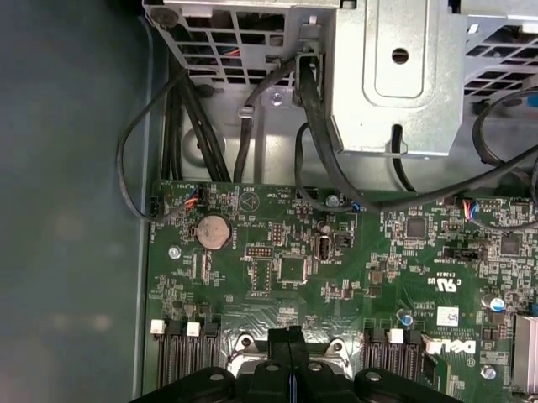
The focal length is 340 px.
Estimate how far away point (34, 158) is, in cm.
10.7
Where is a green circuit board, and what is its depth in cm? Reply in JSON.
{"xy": [262, 262], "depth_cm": 20.4}
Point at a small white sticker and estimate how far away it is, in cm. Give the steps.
Location: (447, 314)
Opposite edges: (437, 316), (458, 316)
Size in pixels = 458 - 437 = 21 px
Physical size: about 1.3 cm
Distance from the camera = focal length * physical size / size in pixels = 340 * 1.3 / 21 = 21.0 cm
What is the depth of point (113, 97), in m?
0.157
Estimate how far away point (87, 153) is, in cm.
13.7
